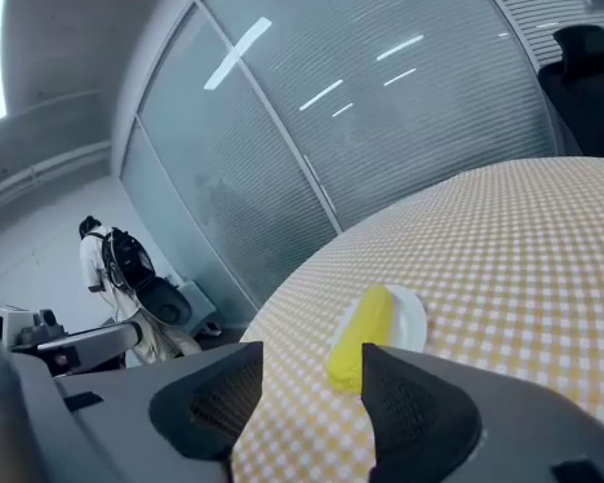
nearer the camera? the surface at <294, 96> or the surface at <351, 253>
The surface at <351, 253>

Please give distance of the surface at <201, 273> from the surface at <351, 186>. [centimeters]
169.4 cm

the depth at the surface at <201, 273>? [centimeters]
185.7 cm

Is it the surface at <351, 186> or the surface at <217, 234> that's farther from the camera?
The surface at <217, 234>

